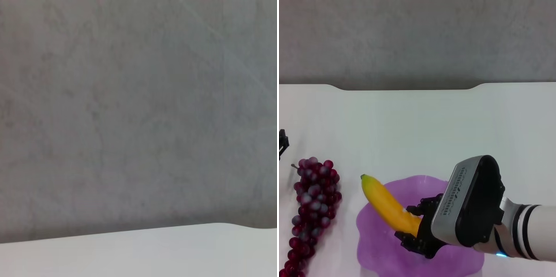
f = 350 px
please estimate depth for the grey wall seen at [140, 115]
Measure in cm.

About 43.6 cm

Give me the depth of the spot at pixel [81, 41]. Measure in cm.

About 40.9 cm

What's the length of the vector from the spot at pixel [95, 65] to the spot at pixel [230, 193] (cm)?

About 24.3 cm

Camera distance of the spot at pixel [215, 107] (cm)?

About 43.3 cm

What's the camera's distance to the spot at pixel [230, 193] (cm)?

About 47.1 cm

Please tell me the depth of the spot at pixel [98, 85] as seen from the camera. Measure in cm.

About 42.4 cm

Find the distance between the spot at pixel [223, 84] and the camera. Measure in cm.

About 42.3 cm

